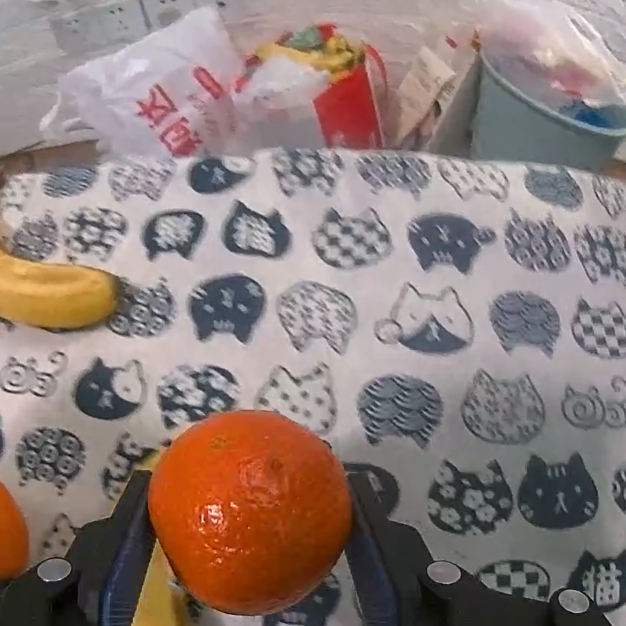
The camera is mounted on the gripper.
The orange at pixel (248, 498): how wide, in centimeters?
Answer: The real-world width of the orange at pixel (248, 498) is close to 4.3 cm.
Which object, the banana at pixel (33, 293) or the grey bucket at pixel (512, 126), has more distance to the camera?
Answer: For the banana at pixel (33, 293) versus the grey bucket at pixel (512, 126), the deeper object is the grey bucket.
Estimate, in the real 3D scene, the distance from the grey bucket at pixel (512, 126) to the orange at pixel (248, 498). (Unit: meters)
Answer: The grey bucket at pixel (512, 126) and the orange at pixel (248, 498) are 0.604 m apart.
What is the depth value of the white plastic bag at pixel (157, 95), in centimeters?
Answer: The distance from the camera to the white plastic bag at pixel (157, 95) is 56.3 cm.
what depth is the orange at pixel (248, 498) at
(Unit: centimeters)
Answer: The orange at pixel (248, 498) is at a depth of 8.8 cm.
